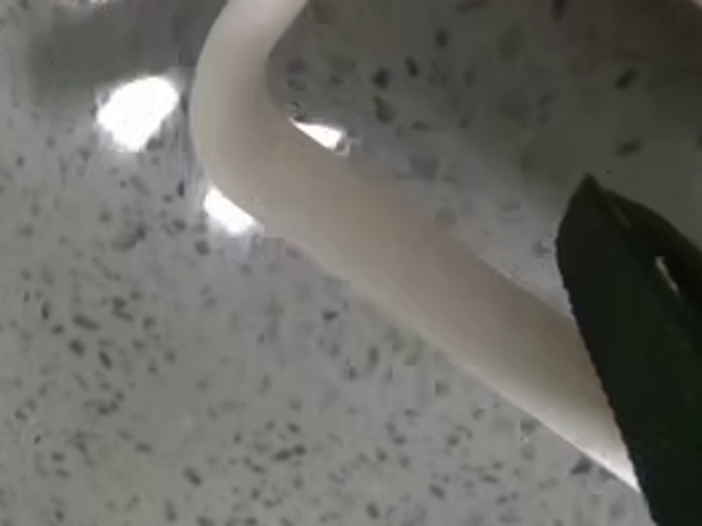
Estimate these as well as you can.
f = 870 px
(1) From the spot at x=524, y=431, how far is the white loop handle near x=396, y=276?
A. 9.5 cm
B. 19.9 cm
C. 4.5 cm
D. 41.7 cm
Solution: C. 4.5 cm
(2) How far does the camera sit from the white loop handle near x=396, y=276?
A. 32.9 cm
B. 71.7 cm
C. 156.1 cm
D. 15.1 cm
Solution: D. 15.1 cm
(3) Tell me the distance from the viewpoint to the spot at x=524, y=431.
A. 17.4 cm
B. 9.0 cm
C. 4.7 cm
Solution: A. 17.4 cm
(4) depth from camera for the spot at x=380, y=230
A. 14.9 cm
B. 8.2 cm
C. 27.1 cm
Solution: A. 14.9 cm
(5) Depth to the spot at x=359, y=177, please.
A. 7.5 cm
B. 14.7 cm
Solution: B. 14.7 cm
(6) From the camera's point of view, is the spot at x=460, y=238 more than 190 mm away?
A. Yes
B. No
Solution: B. No
